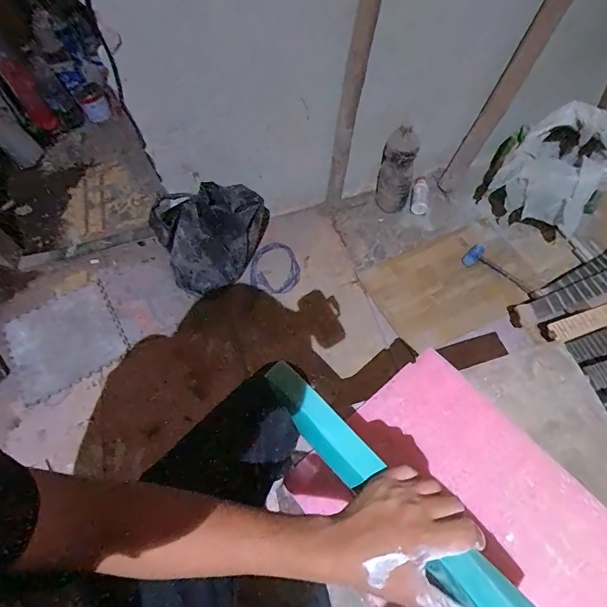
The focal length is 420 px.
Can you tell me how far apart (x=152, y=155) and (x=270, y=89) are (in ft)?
1.19

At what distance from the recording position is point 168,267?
1.29m

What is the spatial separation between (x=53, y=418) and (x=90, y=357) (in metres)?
0.18

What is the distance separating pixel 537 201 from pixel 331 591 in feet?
3.61

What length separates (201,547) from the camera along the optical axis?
37.5 centimetres

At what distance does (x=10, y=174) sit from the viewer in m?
1.54

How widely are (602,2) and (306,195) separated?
2.931 ft

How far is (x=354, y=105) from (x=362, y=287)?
511 mm

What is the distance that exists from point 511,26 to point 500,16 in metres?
0.04

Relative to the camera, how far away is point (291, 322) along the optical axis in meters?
1.23

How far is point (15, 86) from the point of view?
1.56 meters

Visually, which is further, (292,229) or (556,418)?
(292,229)

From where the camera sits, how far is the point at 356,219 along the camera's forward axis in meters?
1.40

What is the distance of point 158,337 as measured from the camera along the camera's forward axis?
1.22 m

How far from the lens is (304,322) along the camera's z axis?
122.1 centimetres

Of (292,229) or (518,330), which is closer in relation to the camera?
(518,330)

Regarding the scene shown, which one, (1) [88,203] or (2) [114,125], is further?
(2) [114,125]

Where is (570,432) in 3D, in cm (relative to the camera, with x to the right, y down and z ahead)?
(42.0, 20.2, 66.0)

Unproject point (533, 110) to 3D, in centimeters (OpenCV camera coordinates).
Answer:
(69.7, -58.6, 127.2)

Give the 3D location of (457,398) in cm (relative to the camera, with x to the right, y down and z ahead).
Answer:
(24.9, 15.4, 68.0)

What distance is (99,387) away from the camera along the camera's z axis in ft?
3.75

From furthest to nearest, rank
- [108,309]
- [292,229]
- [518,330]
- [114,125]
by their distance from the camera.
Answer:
[114,125] → [292,229] → [108,309] → [518,330]

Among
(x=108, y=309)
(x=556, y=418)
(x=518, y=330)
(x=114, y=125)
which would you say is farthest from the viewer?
(x=114, y=125)
